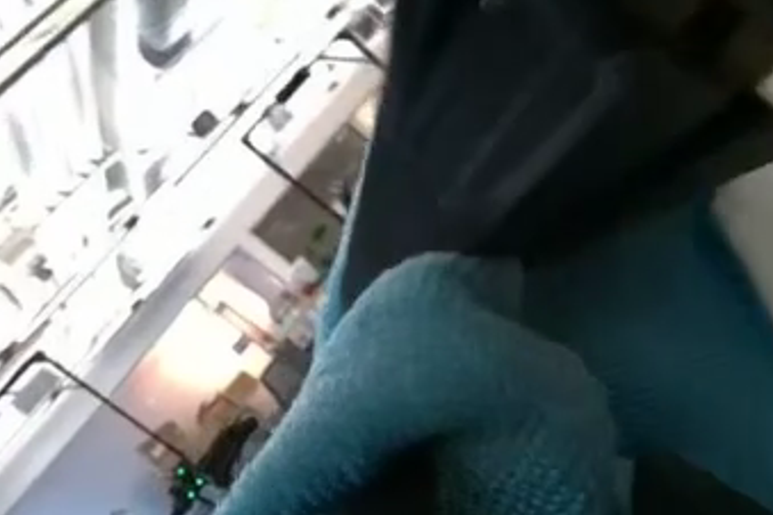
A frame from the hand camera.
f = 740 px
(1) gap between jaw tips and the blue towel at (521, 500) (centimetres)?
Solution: 1.5
